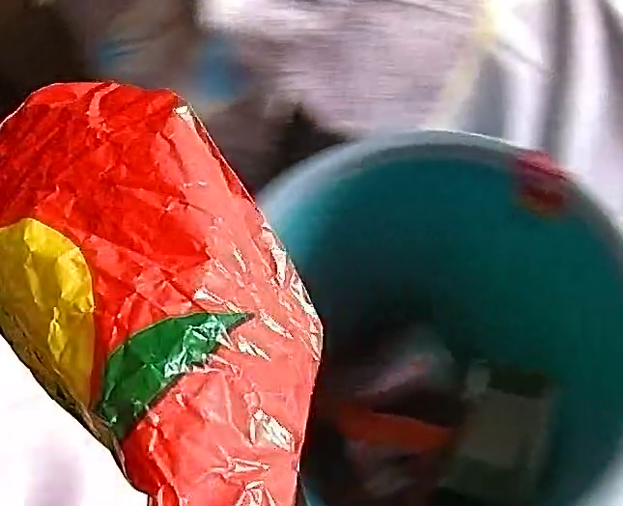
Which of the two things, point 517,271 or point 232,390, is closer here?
point 232,390

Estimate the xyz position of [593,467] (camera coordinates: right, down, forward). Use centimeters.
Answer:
(14.2, 9.9, 25.5)

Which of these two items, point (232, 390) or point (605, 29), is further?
point (605, 29)

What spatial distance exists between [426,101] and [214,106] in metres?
0.13

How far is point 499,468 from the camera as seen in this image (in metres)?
0.36

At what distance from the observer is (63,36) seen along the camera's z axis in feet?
1.97

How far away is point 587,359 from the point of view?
328mm

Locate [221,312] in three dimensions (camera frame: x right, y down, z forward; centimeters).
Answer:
(-1.5, 1.0, 9.9)

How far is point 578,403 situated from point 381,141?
20.6 cm

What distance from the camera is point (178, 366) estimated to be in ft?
0.30

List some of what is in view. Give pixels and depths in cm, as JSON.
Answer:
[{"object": "green leaf", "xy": [163, 339], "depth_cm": 9.3}]

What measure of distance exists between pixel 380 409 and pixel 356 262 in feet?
0.34

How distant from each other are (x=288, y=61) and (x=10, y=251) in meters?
0.24

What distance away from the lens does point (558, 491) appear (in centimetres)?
29.6

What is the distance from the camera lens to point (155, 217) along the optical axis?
11.3 centimetres

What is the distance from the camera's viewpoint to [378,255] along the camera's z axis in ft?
1.27

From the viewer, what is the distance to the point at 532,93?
40.7 centimetres

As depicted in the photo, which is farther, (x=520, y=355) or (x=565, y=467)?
(x=520, y=355)
